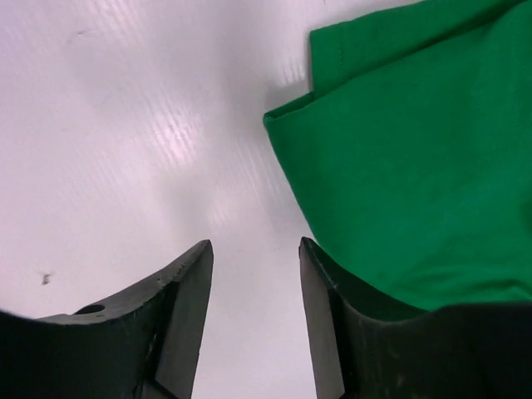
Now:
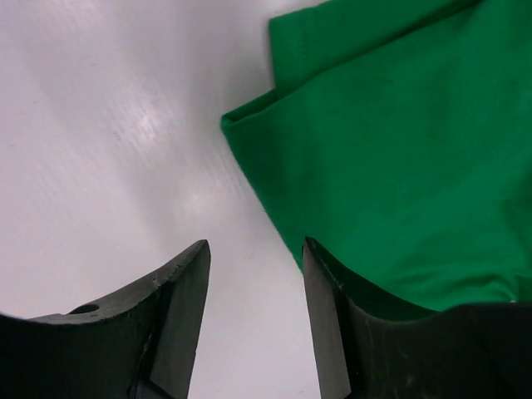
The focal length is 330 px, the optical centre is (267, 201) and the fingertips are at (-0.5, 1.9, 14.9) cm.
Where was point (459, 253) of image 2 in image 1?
[477, 254]
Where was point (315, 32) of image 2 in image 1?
[351, 41]
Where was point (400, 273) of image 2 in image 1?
[419, 271]
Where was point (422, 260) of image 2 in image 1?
[441, 259]
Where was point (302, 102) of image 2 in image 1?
[336, 103]
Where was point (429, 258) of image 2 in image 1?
[448, 257]
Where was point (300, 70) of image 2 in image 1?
[336, 74]
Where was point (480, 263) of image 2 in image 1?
[499, 266]
